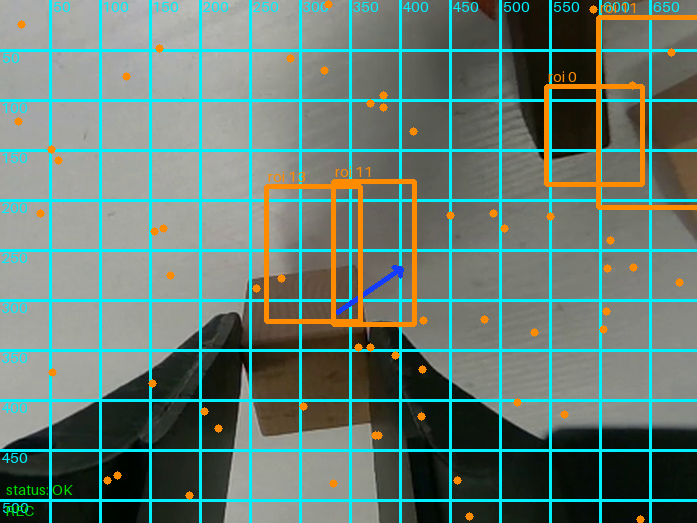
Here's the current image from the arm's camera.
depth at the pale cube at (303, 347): 14.4 centimetres.
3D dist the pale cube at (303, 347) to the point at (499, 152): 7.2 centimetres.
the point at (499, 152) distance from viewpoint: 16.3 centimetres.
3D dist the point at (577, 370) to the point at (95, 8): 17.2 centimetres.
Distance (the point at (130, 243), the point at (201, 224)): 2.5 centimetres.
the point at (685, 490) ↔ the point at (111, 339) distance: 20.3 centimetres.
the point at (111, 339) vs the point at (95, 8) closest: The point at (95, 8).
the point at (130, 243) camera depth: 18.8 centimetres.
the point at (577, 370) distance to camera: 19.5 centimetres.
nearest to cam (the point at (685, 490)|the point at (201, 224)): The point at (685, 490).
